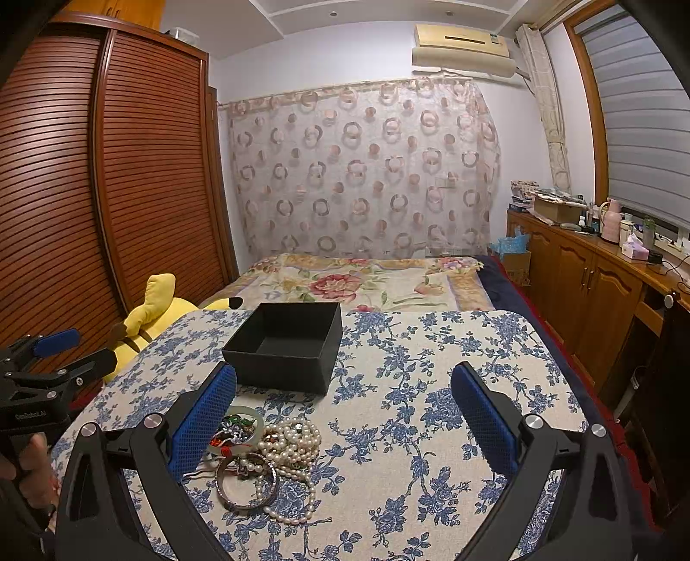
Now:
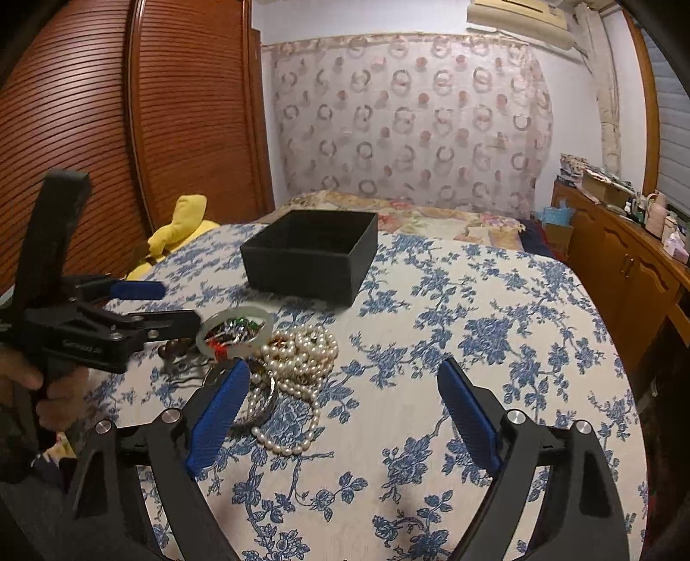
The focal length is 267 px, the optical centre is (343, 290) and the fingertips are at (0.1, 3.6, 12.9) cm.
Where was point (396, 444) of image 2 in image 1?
[379, 505]
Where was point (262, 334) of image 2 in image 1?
[257, 432]
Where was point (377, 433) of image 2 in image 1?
[362, 499]
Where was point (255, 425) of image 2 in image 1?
[265, 505]
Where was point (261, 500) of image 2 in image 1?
[283, 559]
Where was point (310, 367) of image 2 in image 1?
[301, 455]
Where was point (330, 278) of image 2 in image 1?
[305, 375]
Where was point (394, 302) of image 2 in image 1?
[363, 387]
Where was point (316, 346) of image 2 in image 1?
[302, 437]
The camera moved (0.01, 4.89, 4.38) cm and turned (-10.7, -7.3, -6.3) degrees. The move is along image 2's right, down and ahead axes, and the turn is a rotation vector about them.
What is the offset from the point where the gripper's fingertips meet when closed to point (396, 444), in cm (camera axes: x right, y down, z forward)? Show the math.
In image 1: (379, 505)
Lens distortion: too large to triangulate
Depth ≈ 15.0 cm
Right of the camera ≈ 3.5 cm
Down from the camera ≈ 10.0 cm
From the fingertips = (right, down, depth) − fingertips = (3.5, 10.0, 15.0) − (0.1, 3.6, 12.9) = (3.4, 6.4, 2.1) cm
Would the fingertips close on that exact spot? no
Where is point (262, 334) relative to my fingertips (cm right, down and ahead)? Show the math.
In image 1: (257, 432)
Lens distortion: too large to triangulate
Depth ≈ 20.7 cm
Right of the camera ≈ -6.5 cm
Down from the camera ≈ 3.5 cm
From the fingertips = (right, down, depth) − fingertips = (-6.5, 3.5, 20.7) − (0.1, 3.6, 12.9) = (-6.6, -0.1, 7.8) cm
Would the fingertips close on that exact spot? no
